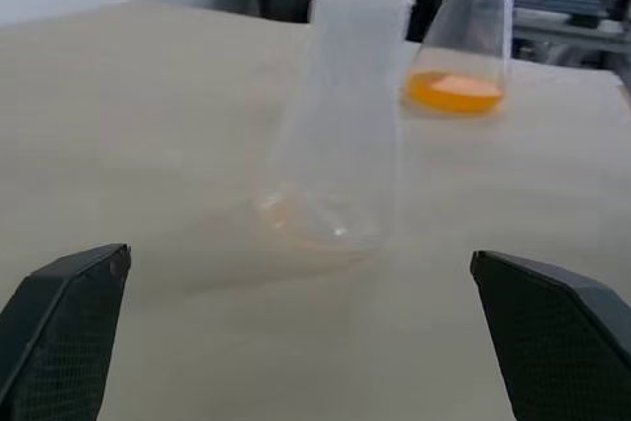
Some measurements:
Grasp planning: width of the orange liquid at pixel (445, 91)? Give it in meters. 0.035 m
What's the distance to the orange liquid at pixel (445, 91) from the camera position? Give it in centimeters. 46.1 cm
